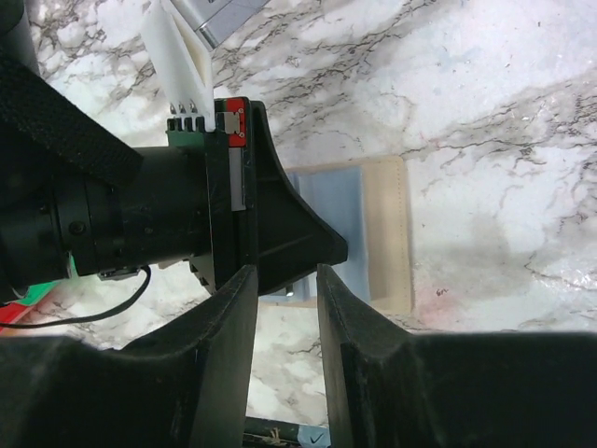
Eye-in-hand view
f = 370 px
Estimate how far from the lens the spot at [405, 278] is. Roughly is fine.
24 centimeters
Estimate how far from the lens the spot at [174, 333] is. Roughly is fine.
8 centimeters
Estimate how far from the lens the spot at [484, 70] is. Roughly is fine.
21 centimeters
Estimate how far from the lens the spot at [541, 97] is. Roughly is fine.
20 centimeters
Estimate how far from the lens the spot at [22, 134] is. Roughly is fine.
11 centimeters
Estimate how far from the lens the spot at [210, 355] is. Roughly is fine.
7 centimeters
